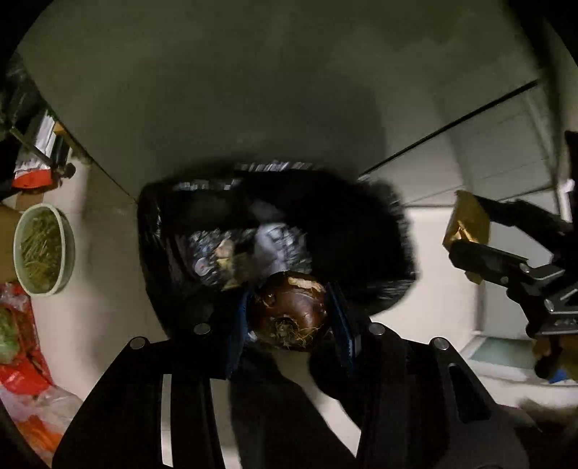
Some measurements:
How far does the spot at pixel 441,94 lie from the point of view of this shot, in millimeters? 132
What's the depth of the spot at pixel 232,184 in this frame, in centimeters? 26.2
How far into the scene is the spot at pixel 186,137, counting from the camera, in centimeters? 17.7
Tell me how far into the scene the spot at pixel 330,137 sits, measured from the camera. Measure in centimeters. 22.1
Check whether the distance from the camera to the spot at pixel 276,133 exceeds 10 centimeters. yes
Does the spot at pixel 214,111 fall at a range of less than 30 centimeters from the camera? yes
